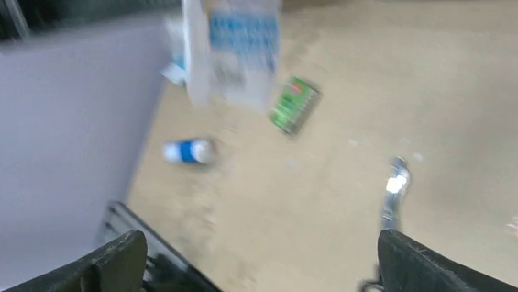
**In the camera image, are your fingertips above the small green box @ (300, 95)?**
no

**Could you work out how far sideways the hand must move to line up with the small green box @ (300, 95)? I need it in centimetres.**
right by 4.0

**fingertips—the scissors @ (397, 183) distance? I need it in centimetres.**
25.4

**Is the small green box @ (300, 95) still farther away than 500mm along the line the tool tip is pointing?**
no

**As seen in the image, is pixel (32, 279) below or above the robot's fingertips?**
below

